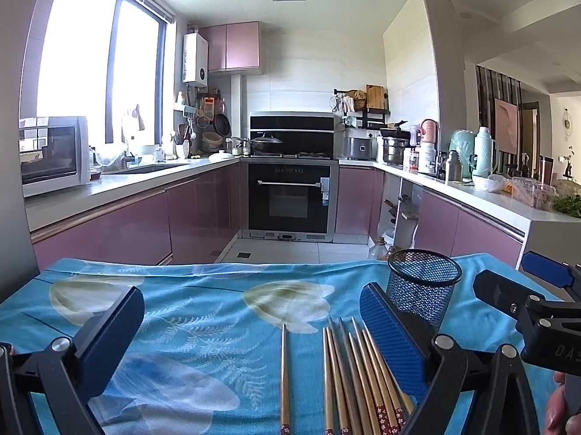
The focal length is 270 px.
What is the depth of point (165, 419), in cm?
16.9
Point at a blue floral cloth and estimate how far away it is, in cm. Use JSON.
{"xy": [188, 406], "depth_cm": 18.6}
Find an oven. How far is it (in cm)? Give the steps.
Location: (291, 203)
Endpoints: (247, 197), (334, 200)
Size in pixels = √((334 - 247)² + (200 - 197)²) = 87 px
Real size ≈ 80.9 cm
Depth = focal length · real size / size in pixels = 270 · 80.9 / 87 = 251.1 cm
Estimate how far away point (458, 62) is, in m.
1.277
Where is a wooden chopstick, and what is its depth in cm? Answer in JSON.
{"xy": [283, 395], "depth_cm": 20.1}
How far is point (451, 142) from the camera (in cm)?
136.6
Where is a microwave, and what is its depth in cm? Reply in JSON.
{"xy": [53, 145], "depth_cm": 67.9}
